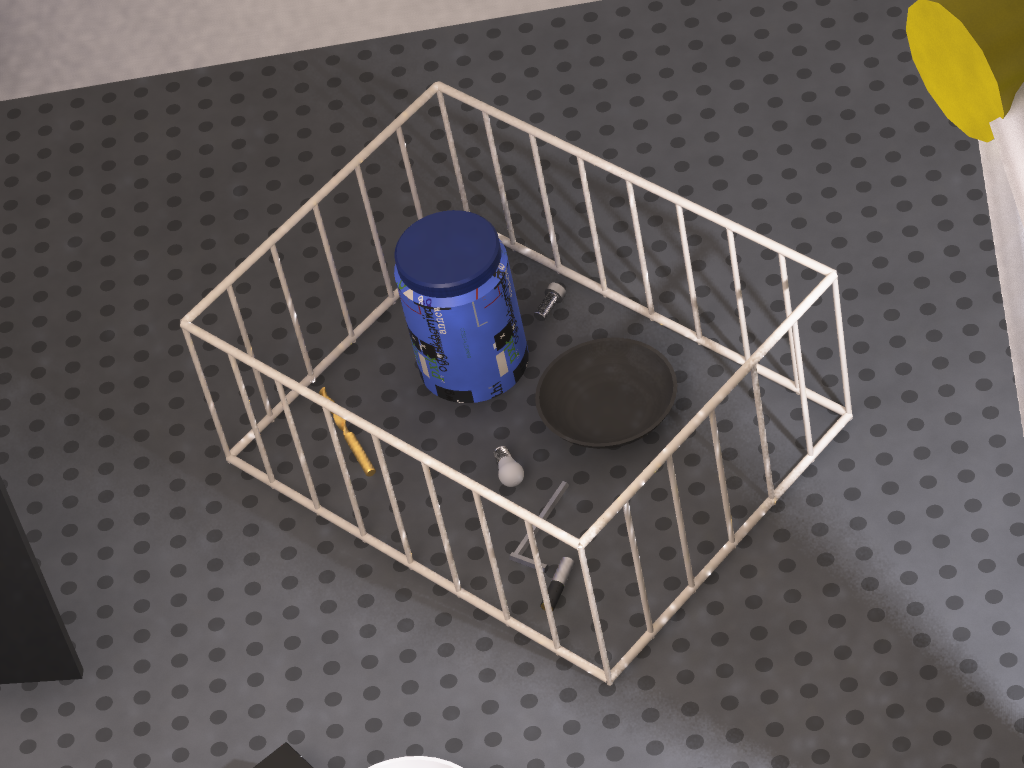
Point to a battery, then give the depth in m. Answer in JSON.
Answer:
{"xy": [559, 581], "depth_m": 2.287}

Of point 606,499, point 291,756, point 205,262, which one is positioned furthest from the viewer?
point 205,262

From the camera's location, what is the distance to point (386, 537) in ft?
7.715

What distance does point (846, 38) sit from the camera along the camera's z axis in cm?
262.8

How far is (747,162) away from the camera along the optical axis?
255.1cm

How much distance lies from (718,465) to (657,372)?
18.9 centimetres

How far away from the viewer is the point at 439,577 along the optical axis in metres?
2.309

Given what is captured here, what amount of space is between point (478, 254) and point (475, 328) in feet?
0.189

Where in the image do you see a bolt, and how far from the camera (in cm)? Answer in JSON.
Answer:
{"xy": [550, 300], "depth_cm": 246.9}

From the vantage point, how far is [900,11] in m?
2.639

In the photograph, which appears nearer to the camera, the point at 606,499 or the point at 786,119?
the point at 606,499

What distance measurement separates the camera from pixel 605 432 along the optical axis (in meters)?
2.381

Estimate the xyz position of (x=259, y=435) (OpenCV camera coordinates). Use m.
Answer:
(-0.188, 0.038, 2.353)

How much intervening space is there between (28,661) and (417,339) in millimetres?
404

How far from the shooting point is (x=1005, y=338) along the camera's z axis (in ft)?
7.834

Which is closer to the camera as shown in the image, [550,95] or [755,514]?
[755,514]

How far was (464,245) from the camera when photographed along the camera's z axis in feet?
7.704

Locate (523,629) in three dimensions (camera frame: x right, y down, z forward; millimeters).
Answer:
(8, 176, 2267)

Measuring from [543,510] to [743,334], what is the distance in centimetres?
20.3
